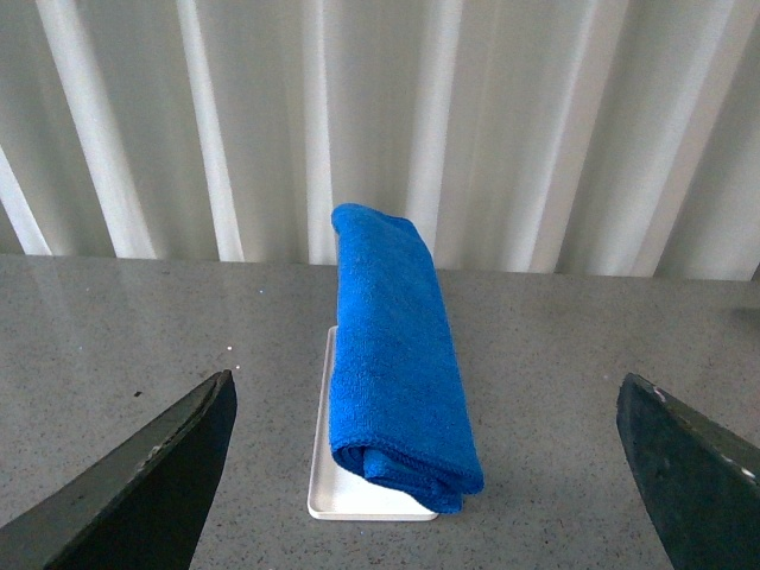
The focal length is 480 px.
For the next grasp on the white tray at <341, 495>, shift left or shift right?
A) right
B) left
B
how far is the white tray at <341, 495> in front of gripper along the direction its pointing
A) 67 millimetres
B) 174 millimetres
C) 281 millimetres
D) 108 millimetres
B
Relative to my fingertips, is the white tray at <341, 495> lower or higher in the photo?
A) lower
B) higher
A
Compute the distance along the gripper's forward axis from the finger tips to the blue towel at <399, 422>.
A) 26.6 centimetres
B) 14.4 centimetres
B
